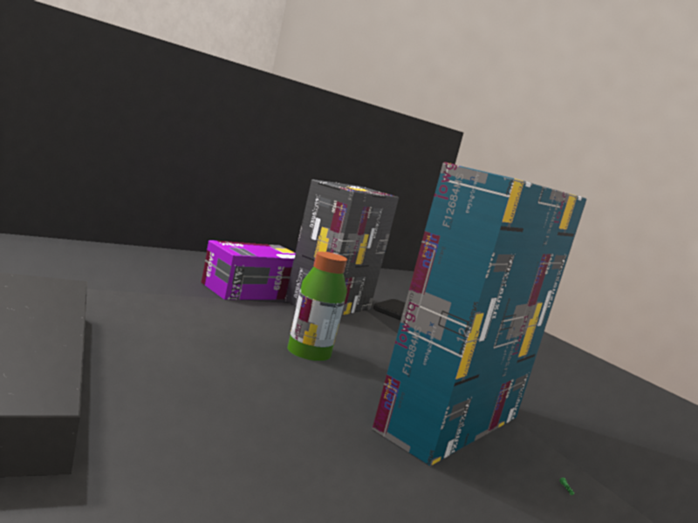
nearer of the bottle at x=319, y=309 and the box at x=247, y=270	the bottle
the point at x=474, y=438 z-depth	17.5 in
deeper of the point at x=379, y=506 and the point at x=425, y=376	the point at x=425, y=376
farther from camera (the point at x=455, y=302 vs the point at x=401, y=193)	the point at x=401, y=193
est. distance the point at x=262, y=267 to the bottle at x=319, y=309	6.6 in
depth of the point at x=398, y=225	41.0 in
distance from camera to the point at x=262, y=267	26.2 in
